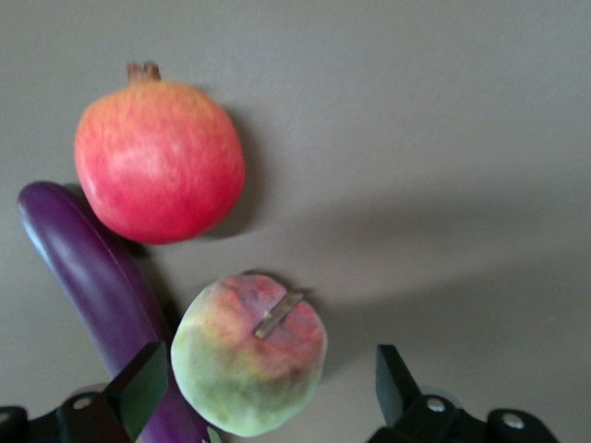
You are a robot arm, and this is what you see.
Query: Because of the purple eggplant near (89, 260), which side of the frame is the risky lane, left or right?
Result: left
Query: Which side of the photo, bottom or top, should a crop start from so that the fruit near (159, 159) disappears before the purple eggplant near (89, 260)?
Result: top
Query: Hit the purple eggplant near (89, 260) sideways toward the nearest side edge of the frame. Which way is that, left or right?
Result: left
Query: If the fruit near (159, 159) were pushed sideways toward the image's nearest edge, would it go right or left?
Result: left
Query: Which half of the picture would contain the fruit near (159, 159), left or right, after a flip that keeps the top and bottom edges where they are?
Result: right
